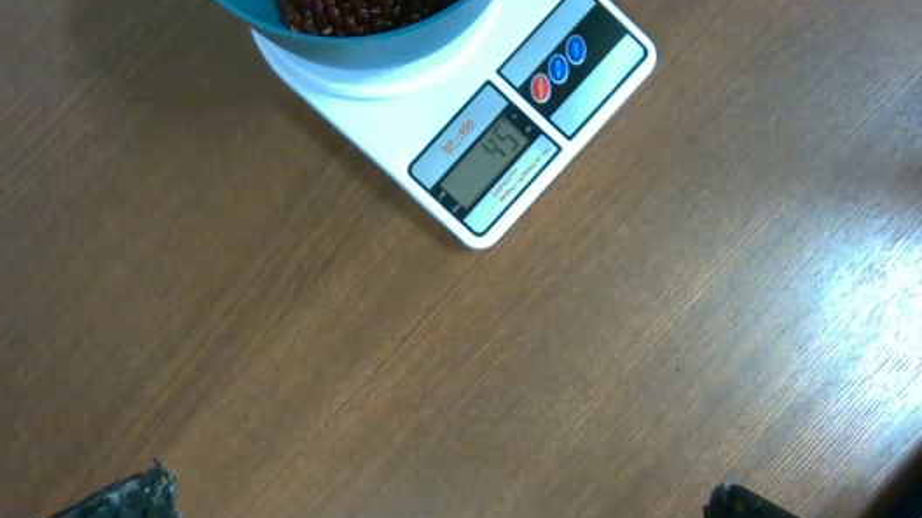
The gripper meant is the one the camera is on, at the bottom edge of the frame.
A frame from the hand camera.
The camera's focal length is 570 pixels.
Gripper-to-white scale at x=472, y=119 alignment offset, please. Use inches.

right 0.5 inches, up 1.2 inches

how far left-right is the display relative to the hand
Use inches.

right 1.1 inches

how far is the white scale in front of gripper along the direction its pointing
Use inches.

9.9 inches

In the gripper's own coordinates, how far up or down is the display from its approach axis in inches?

up 0.6 inches

How far must the jaws travel forward to reach the level of the display in inches?

9.7 inches

